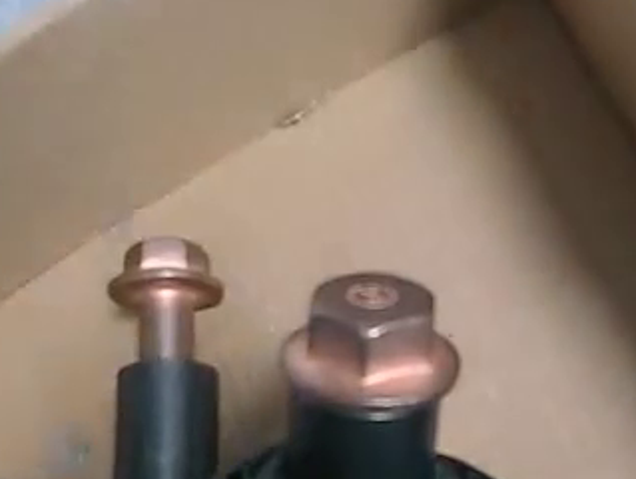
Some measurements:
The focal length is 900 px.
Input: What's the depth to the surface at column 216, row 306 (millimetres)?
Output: Close to 209 mm.
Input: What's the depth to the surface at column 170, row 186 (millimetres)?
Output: Close to 224 mm.
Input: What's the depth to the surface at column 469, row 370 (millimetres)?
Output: Close to 182 mm.
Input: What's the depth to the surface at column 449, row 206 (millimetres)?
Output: Close to 195 mm.
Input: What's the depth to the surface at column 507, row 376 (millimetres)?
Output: Close to 178 mm.
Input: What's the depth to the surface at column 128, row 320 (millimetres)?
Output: Close to 214 mm.
